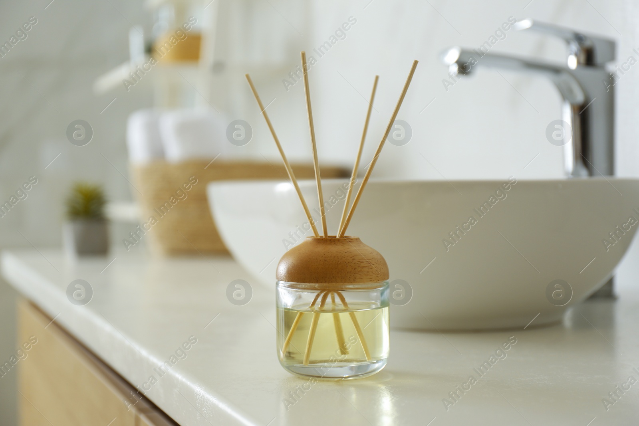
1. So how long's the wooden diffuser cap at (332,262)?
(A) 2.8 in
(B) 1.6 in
A
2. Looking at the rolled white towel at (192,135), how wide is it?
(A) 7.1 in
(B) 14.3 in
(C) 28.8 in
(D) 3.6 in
D
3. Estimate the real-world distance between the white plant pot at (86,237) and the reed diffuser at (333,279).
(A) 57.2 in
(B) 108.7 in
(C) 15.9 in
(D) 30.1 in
D
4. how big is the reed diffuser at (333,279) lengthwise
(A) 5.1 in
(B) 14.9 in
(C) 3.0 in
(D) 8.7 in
D
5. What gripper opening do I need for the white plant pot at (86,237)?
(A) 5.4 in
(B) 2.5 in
B
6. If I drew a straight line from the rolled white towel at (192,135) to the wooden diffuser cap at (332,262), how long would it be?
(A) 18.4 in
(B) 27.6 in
B
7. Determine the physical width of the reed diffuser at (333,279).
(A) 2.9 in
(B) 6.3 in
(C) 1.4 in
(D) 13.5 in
A
